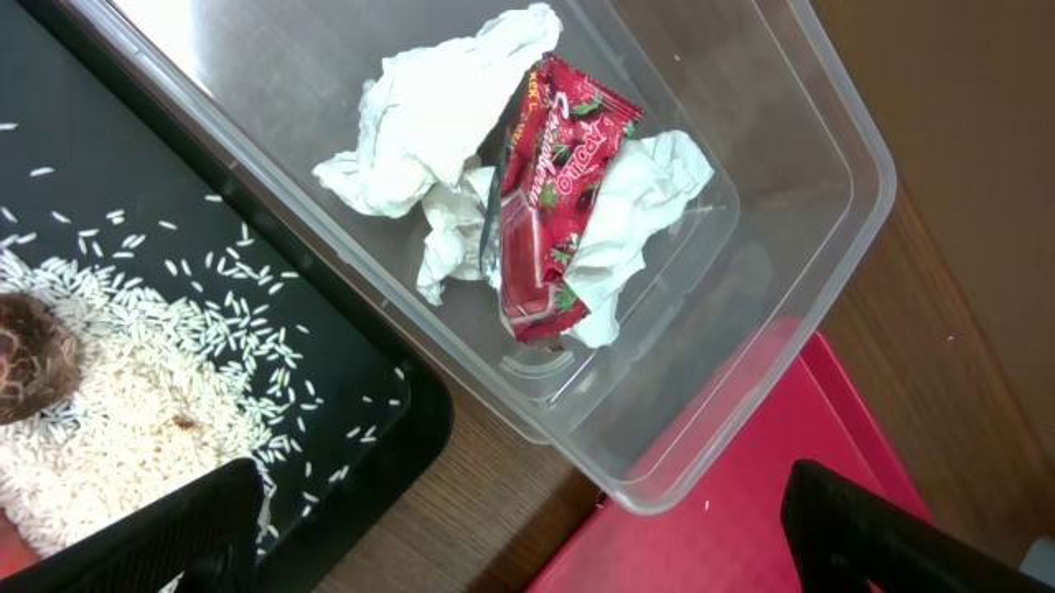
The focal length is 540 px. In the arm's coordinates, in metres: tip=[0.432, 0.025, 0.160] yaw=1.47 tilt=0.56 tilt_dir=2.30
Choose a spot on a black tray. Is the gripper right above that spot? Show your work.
Black tray: at (83, 134)
Going straight down, the gripper lands at: (383, 351)
Gap right in the picture ≈ -0.111 m
Gap up in the picture ≈ 0.088 m
Picture right, in the arm's axes = (cos(yaw), sin(yaw)) = (cos(1.47), sin(1.47)) = (0.101, 0.995)
Picture up, in the arm's axes = (-sin(yaw), cos(yaw)) = (-0.995, 0.101)
Move = gap right × picture right + gap up × picture up = -0.111 × (0.101, 0.995) + 0.088 × (-0.995, 0.101) = (-0.099, -0.102) m
Goal = tip + move = (0.432, 0.025) + (-0.099, -0.102) = (0.333, -0.077) m
Distance to move = √((-0.099)² + (-0.102)²) = 0.142 m
Lined up (within 0.02 m)? 0.142 ≥ 0.02, so no
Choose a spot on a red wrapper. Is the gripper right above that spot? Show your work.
Red wrapper: at (572, 130)
Going straight down, the gripper lands at: (383, 351)
Gap right in the picture ≈ 0.078 m
Gap up in the picture ≈ 0.101 m
Picture right, in the arm's axes = (cos(yaw), sin(yaw)) = (cos(1.47), sin(1.47)) = (0.101, 0.995)
Picture up, in the arm's axes = (-sin(yaw), cos(yaw)) = (-0.995, 0.101)
Move = gap right × picture right + gap up × picture up = 0.078 × (0.101, 0.995) + 0.101 × (-0.995, 0.101) = (-0.093, 0.088) m
Goal = tip + move = (0.432, 0.025) + (-0.093, 0.088) = (0.339, 0.113) m
Distance to move = √((-0.093)² + 0.088²) = 0.128 m
Lined up (within 0.02 m)? 0.128 ≥ 0.02, so no
